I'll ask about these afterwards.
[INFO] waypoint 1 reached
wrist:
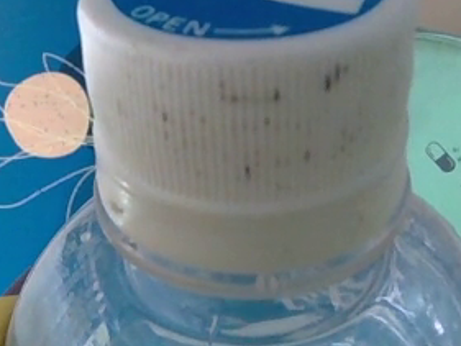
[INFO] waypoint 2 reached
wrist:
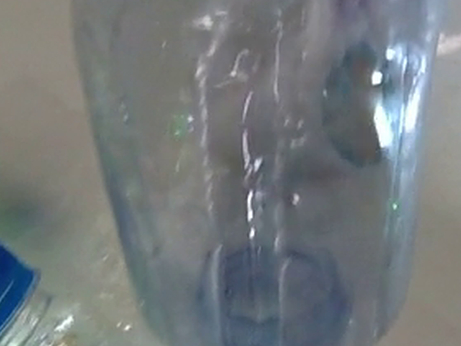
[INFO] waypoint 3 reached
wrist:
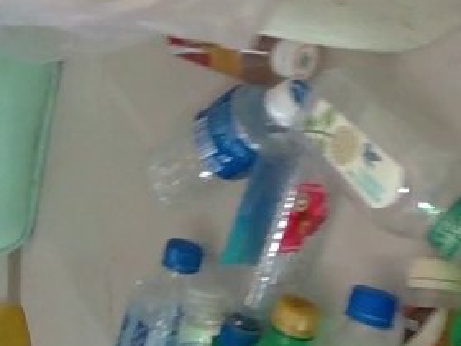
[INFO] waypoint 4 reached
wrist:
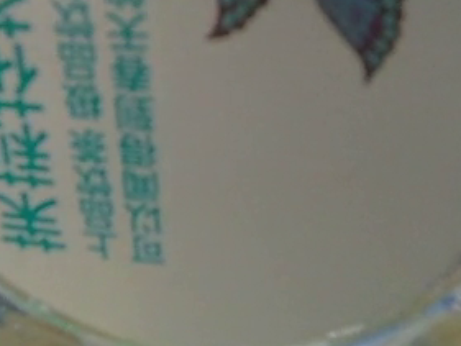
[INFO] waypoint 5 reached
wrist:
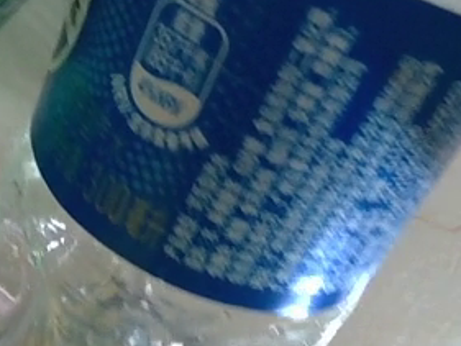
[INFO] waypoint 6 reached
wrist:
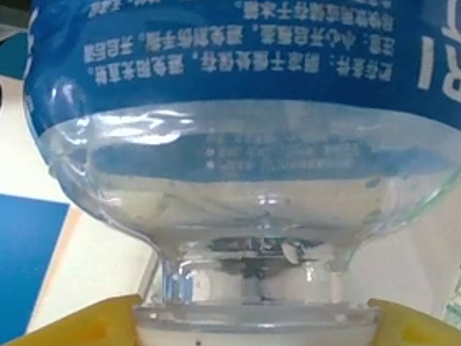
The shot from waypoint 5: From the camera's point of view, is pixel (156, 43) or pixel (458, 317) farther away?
Pixel (458, 317).
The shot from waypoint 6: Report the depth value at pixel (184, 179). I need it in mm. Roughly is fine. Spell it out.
Seventy-five millimetres.
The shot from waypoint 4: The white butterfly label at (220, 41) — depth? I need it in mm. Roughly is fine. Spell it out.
Forty-seven millimetres.
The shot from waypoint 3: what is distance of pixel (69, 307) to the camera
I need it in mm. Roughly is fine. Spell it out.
Seven hundred nineteen millimetres.
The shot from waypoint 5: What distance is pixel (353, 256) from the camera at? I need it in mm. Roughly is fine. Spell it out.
Seventy-six millimetres.
